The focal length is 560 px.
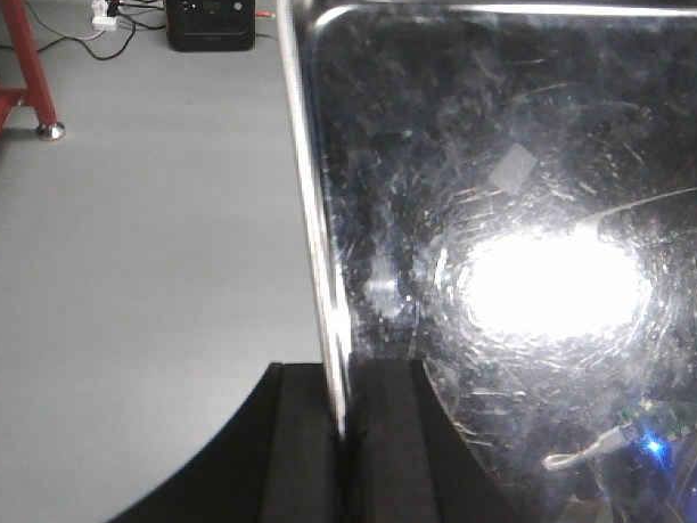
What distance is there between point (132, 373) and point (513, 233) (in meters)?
1.33

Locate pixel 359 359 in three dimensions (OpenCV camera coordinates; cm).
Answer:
(0.3, 2.7, 15.5)

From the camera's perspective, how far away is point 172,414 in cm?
131.6

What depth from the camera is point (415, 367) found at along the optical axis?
0.371 ft

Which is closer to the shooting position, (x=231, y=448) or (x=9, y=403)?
(x=231, y=448)

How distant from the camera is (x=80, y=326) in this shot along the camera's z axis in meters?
1.33

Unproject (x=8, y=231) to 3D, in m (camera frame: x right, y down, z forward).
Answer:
(-0.949, -0.083, 1.552)

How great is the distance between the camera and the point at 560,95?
191 millimetres

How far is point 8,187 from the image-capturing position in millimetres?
1672

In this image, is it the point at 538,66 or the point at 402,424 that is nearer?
the point at 402,424

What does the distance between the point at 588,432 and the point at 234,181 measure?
1.69 meters

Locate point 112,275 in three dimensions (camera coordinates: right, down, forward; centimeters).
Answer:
(-60.1, 3.5, 142.0)

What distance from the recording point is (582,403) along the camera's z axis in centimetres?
17.0

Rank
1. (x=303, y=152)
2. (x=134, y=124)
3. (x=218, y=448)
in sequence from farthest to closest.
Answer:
(x=134, y=124) > (x=303, y=152) > (x=218, y=448)

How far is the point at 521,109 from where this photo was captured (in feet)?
0.61

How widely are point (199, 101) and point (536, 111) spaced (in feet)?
6.22

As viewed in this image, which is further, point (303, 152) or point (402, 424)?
point (303, 152)

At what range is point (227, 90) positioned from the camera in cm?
199.3

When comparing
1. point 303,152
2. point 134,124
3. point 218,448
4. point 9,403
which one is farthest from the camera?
point 134,124

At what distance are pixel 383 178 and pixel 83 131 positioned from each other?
181.5 cm

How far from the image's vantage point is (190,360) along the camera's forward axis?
137.3 centimetres

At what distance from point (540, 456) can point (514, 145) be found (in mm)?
94

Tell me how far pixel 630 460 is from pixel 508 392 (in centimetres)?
4.5
